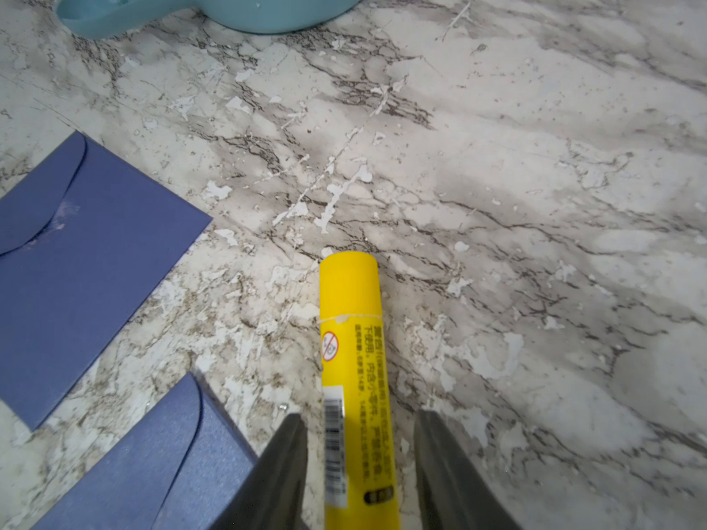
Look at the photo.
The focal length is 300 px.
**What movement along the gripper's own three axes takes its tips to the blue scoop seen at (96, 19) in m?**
left: 0.143 m, up: 0.127 m, forward: 0.137 m

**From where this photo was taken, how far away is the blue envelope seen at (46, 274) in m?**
0.147 m

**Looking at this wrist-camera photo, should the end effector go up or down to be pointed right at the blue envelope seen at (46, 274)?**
up

